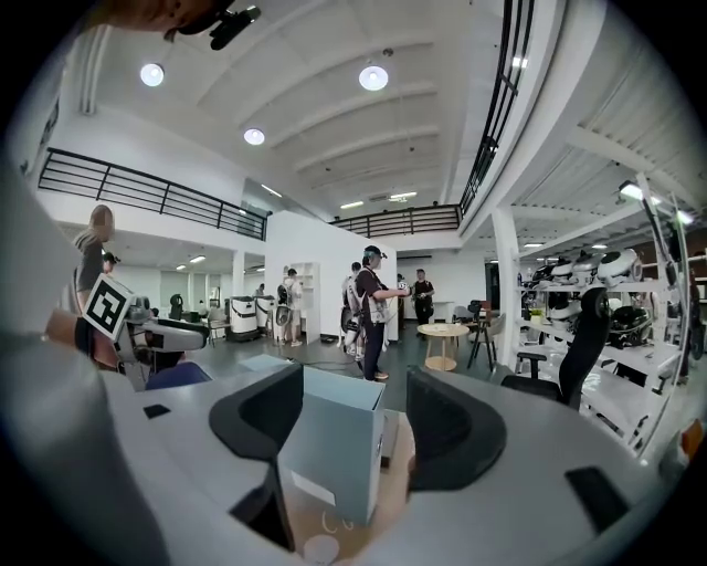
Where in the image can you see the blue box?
[330, 449]

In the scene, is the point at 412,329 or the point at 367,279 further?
the point at 412,329

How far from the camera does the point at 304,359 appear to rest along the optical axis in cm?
263.3

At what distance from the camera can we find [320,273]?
4.008 meters

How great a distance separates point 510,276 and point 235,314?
515.1 centimetres

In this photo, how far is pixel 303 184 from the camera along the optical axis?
6.365 meters

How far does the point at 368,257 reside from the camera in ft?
6.449

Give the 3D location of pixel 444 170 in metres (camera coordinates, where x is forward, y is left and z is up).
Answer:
(4.932, -3.249, 4.119)

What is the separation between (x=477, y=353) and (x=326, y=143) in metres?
7.160

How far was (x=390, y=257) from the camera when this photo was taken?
349.6cm

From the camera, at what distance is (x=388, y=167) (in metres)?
5.750

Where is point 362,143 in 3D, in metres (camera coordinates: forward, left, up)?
(4.661, -0.272, 4.789)

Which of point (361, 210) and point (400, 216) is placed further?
point (361, 210)

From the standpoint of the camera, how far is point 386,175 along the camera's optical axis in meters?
6.186

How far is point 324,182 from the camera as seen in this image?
262.54 inches

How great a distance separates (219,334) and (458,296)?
7.084 metres

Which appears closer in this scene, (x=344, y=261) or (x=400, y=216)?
(x=344, y=261)

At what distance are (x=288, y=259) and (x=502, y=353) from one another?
16.331 ft
